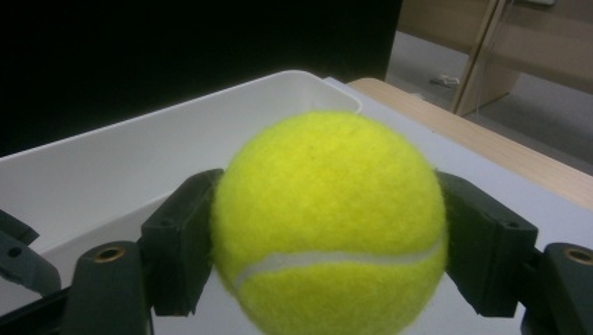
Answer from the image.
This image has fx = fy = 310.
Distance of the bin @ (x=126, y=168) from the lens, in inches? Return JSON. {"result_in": 9.2}
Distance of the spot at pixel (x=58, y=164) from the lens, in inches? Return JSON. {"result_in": 8.1}
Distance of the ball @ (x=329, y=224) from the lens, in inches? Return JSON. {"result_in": 2.6}
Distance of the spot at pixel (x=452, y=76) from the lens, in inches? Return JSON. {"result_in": 82.1}
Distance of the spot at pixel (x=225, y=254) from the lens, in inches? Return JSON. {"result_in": 3.0}
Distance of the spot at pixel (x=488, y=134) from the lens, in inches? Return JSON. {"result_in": 16.7}
